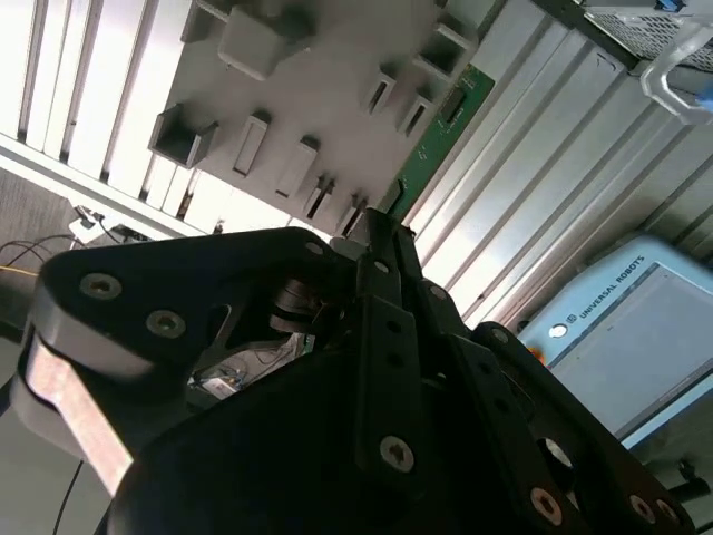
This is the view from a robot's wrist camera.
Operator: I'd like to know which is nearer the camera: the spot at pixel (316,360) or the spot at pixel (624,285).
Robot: The spot at pixel (316,360).
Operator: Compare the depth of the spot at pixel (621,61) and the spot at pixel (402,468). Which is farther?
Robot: The spot at pixel (621,61).
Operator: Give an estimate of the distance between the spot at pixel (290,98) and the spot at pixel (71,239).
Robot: 136.5 cm.
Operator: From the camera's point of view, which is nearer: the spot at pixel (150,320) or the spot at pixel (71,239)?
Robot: The spot at pixel (150,320).
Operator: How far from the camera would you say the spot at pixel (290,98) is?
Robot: 37.4 cm.
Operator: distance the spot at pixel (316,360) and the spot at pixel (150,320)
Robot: 3.1 cm.
